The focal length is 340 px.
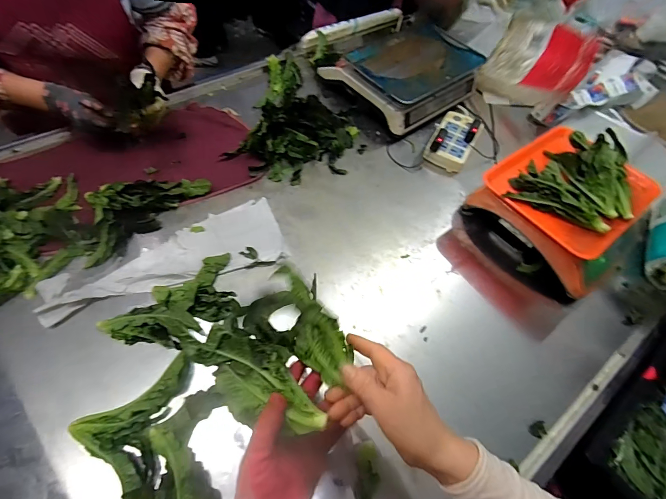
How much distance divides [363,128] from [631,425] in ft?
2.58

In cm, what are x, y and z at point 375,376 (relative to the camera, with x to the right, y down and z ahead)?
(4.6, 13.8, 36.7)

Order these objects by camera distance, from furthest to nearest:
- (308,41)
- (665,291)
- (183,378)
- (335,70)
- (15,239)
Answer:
(308,41) > (335,70) > (665,291) > (15,239) > (183,378)

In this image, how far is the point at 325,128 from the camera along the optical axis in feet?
2.60

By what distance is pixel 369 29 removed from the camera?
3.543ft

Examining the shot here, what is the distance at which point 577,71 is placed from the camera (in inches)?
34.30

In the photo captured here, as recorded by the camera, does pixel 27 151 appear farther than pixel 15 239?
Yes

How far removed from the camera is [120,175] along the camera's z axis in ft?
2.33

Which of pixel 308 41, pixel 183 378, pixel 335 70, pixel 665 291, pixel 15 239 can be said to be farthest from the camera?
pixel 308 41

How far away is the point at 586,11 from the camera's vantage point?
3.650 feet

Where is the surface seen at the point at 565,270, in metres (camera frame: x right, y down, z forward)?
(0.428, 0.039, 0.626)

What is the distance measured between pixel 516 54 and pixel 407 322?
85.7 cm

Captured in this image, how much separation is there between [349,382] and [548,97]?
0.94 metres

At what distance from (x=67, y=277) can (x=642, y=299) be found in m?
1.10

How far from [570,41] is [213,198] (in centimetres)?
98.7

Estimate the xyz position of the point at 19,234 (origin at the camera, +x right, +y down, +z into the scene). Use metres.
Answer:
(-0.552, -0.027, 0.598)

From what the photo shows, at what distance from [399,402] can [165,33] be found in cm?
87.1

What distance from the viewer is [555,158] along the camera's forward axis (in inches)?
26.72

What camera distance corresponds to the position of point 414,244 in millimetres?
696

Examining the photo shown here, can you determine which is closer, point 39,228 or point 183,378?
point 183,378

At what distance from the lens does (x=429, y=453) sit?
30.5cm

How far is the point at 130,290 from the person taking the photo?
59.0cm
